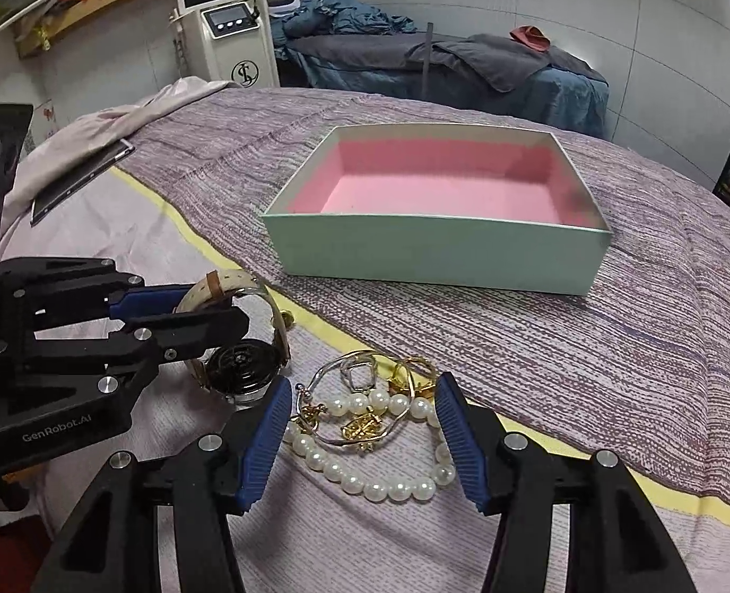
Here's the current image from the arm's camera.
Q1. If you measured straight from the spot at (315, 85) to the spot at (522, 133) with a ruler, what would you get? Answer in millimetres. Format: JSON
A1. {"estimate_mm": 1498}

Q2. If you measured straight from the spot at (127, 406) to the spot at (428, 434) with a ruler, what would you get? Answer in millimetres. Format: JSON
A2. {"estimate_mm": 118}

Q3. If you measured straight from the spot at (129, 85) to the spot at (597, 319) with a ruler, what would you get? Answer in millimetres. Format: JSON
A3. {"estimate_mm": 2087}

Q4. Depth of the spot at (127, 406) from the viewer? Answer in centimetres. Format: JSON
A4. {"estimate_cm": 7.6}

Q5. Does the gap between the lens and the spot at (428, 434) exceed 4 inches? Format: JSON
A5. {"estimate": true}

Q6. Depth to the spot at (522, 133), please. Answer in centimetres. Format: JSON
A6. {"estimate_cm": 23.2}

